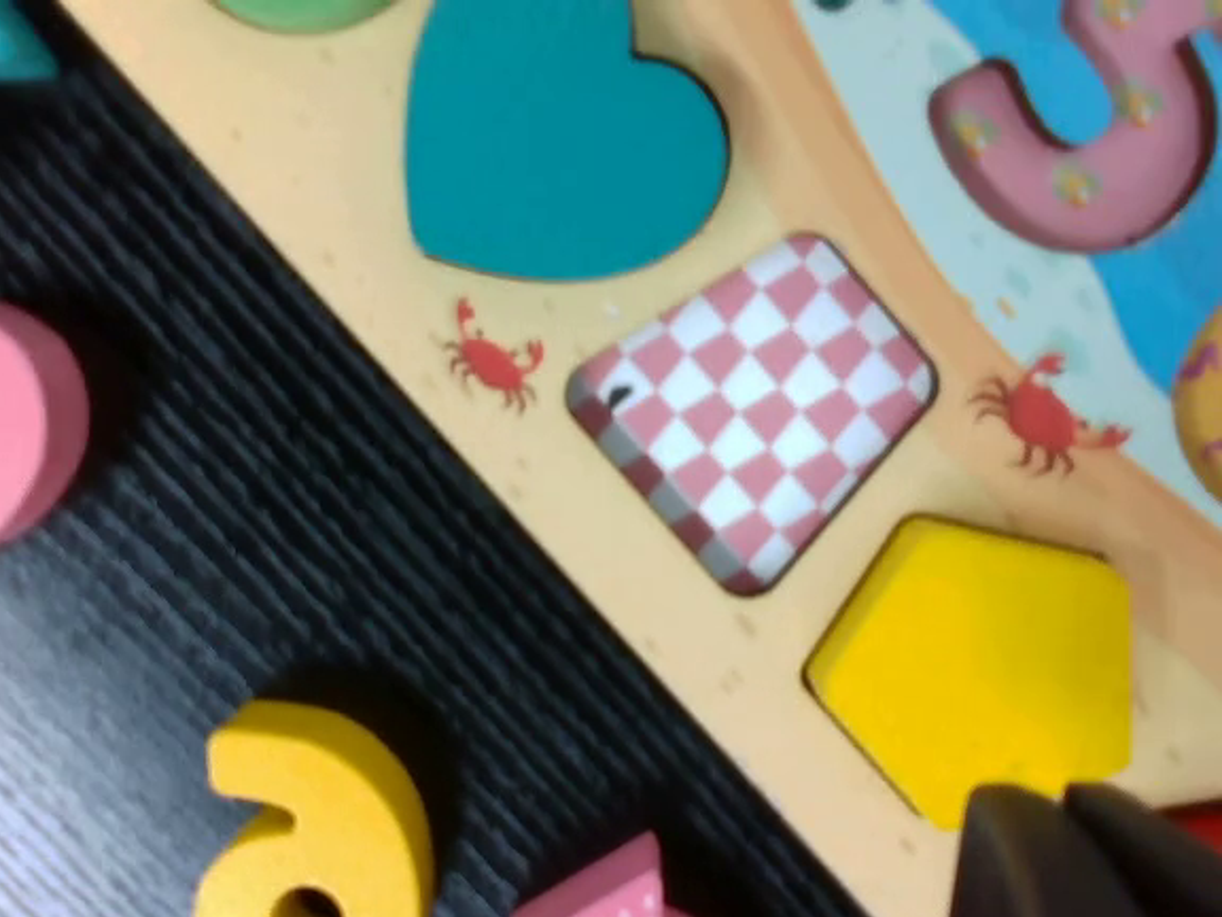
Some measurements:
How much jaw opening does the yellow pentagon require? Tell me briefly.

roughly 35 mm

